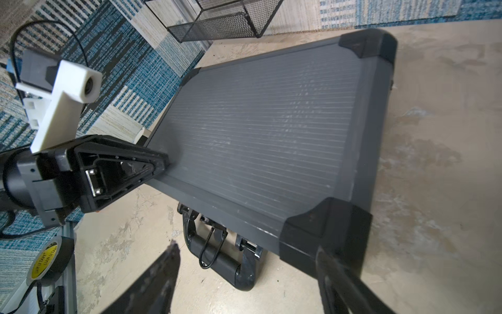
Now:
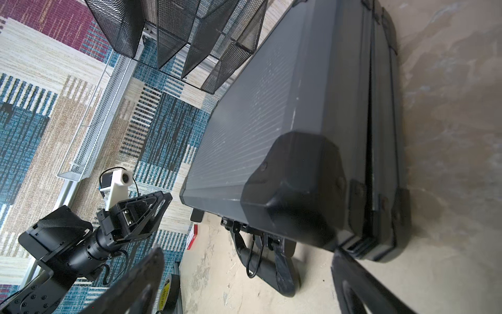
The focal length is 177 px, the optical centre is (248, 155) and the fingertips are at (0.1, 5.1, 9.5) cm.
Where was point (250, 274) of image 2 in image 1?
[203, 265]
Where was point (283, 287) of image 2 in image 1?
[241, 283]
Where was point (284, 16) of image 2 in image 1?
[324, 45]
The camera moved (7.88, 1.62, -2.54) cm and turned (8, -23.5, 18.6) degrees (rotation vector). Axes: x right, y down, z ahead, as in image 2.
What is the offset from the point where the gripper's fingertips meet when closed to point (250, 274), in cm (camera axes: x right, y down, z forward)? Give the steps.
In image 1: (203, 265)
Lens distortion: small
With the camera's turn undone = (203, 265) rotated by (-8, 23.5, -18.6) degrees = (322, 303)
Parallax in x = 322 - 250 = 72 px
Pixels from centre = 322 - 248 = 74 px
Depth = (focal length · move right - pixels from centre · move ahead) / parallax = (177 · 7.88 - 74 · (-2.54)) / 72 = (1394.76 - (-187.96)) / 72 = 1582.72 / 72 = 22.0 cm
Right of the camera ≈ 0.2 cm
Down from the camera ≈ 13.9 cm
From the fingertips = (right, down, depth) - fingertips = (0.2, 13.9, 22.0) - (0.1, 5.1, 9.5) = (0.1, 8.8, 12.5) cm
Between the fingers? no
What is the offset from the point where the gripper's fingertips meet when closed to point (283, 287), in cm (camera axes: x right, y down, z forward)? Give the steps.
In image 1: (241, 283)
Lens distortion: small
With the camera's turn undone = (241, 283) rotated by (-8, 23.5, -18.6) degrees = (380, 328)
Parallax in x = 380 - 283 = 97 px
Pixels from centre = 380 - 248 = 132 px
Depth = (focal length · move right - pixels from centre · move ahead) / parallax = (177 · 7.88 - 132 · (-2.54)) / 97 = (1394.76 - (-335.28)) / 97 = 1730.04 / 97 = 17.8 cm
Right of the camera ≈ 3.6 cm
Down from the camera ≈ 12.4 cm
From the fingertips = (right, down, depth) - fingertips = (3.6, 12.4, 17.8) - (0.1, 5.1, 9.5) = (3.5, 7.3, 8.3) cm
Between the fingers? no
